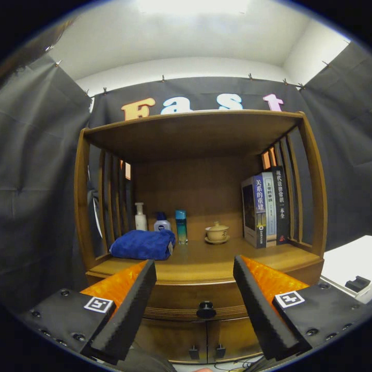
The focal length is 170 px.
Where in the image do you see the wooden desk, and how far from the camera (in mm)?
[214, 258], 446 mm

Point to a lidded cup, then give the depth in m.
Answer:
(217,232), 0.590 m

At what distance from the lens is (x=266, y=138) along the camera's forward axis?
1.708ft

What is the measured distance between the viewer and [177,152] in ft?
2.176

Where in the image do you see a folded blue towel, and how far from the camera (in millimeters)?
[143,244], 468 millimeters

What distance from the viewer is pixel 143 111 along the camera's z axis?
3.344ft

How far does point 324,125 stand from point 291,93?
395 mm

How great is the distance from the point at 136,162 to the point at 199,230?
0.454 metres

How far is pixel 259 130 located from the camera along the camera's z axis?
0.470m

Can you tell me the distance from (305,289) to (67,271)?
1197 millimetres

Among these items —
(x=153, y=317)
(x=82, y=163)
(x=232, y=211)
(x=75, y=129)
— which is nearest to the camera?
(x=153, y=317)

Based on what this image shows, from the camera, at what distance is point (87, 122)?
1056 mm

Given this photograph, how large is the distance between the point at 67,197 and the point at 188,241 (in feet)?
2.696

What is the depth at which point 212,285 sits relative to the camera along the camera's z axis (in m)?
0.288

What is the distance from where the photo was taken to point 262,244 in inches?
18.73

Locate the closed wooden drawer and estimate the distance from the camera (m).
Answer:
[188,297], 0.288 m

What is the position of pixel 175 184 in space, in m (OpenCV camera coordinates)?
(-0.045, -0.004, 0.749)

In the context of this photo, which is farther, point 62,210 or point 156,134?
point 62,210

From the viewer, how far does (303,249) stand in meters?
0.367

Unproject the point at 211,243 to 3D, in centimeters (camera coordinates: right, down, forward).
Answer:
(9.8, 25.6, 61.8)
